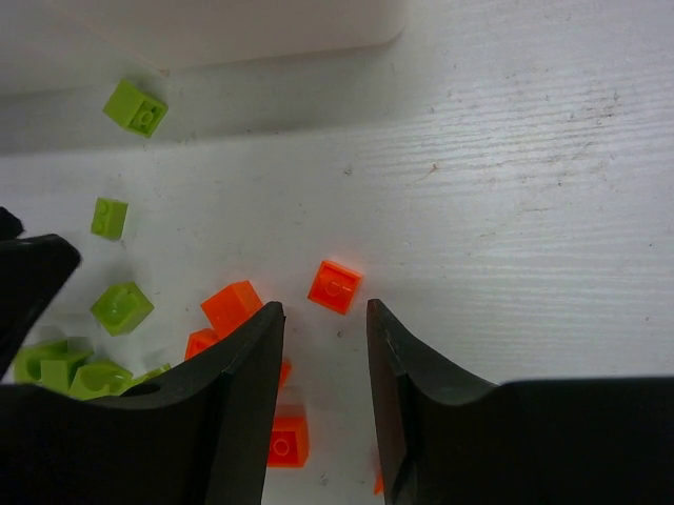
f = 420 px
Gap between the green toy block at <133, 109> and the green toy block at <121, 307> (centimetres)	6.2 cm
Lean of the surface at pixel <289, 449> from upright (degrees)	86°
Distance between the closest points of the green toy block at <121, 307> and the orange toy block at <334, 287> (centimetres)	7.1 cm
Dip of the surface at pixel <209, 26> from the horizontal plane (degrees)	84°
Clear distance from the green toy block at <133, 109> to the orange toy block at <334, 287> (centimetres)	9.2 cm
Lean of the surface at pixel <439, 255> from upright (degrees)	90°
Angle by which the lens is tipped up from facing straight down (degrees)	12°
